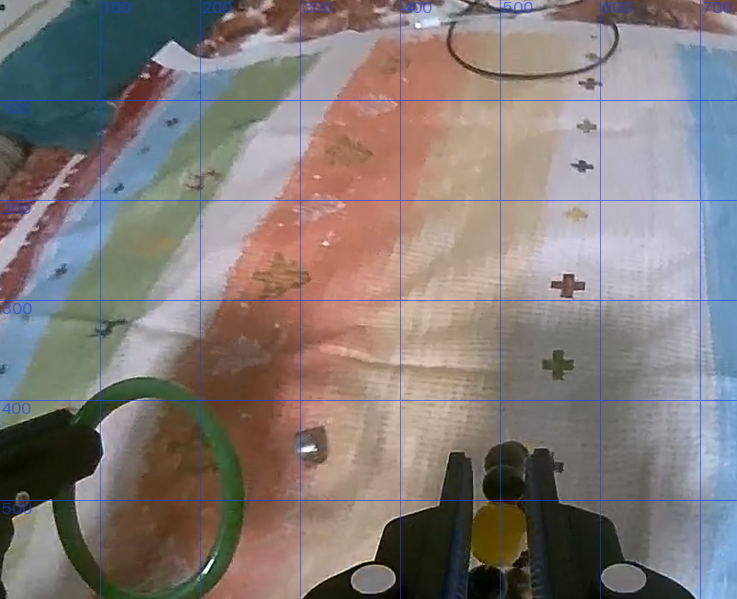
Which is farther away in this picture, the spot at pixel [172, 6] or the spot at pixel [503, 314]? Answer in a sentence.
I think the spot at pixel [172, 6].

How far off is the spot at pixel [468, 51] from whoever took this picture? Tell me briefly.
About 52.5 cm from the camera.

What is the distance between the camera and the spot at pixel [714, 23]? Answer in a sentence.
The spot at pixel [714, 23] sits about 48.5 cm away.

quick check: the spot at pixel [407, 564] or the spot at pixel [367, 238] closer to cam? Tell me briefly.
The spot at pixel [407, 564], by the look of it.

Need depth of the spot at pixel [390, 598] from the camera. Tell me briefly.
Roughly 7.2 cm from the viewpoint.

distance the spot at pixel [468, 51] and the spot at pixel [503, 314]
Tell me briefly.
33.4 cm

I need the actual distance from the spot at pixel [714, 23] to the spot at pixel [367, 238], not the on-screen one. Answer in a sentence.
I'd say 46.3 cm.

